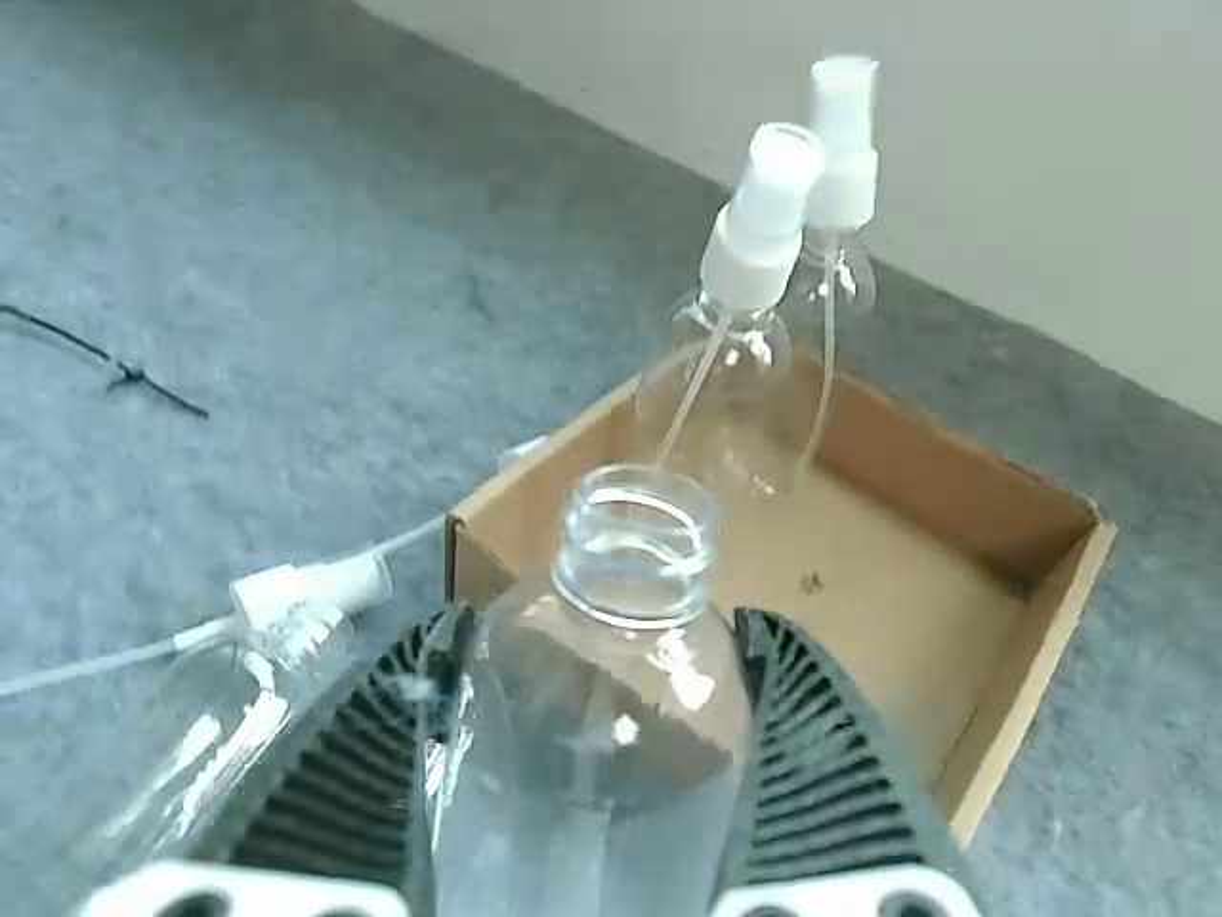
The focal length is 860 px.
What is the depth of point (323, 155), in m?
0.452
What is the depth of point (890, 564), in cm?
30.9
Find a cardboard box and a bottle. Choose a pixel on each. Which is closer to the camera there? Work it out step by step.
Cardboard box: pixel (927, 558), depth ≈ 31.4 cm
Bottle: pixel (600, 736), depth ≈ 10.3 cm
Depths: 10.3 < 31.4
Closer: bottle
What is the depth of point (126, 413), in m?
0.305
